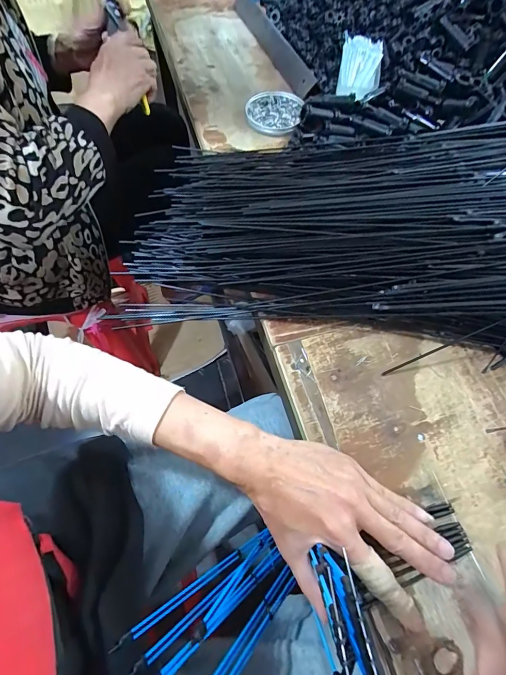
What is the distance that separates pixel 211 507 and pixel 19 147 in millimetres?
444

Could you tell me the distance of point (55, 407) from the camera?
0.337 meters

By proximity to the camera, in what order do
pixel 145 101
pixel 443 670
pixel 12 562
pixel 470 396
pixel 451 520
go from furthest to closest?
pixel 145 101
pixel 470 396
pixel 451 520
pixel 443 670
pixel 12 562

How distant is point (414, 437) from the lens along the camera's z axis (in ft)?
1.148

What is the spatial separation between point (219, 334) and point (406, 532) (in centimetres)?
95.2

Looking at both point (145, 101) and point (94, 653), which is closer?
point (94, 653)

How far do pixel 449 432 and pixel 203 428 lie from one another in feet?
0.760

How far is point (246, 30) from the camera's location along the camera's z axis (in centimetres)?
68.1

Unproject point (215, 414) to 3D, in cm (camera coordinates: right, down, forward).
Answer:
(-3.4, 6.9, 33.4)

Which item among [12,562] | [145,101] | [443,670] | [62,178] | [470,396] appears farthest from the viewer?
[145,101]

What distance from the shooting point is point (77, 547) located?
378 millimetres

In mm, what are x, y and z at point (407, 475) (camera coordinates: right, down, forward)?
(138, 123, 334)

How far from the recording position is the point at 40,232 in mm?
443

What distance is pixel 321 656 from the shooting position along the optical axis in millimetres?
343

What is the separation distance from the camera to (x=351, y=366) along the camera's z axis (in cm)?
38.2

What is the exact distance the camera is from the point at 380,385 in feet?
1.224

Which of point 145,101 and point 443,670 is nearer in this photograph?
point 443,670

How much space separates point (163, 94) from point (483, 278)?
858 mm

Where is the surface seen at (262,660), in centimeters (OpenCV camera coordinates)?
(0.9, 30.4, 35.2)

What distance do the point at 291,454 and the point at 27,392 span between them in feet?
0.774

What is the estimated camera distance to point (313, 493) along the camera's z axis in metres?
0.295

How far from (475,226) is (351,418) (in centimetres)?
23.0

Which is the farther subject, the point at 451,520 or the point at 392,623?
the point at 451,520
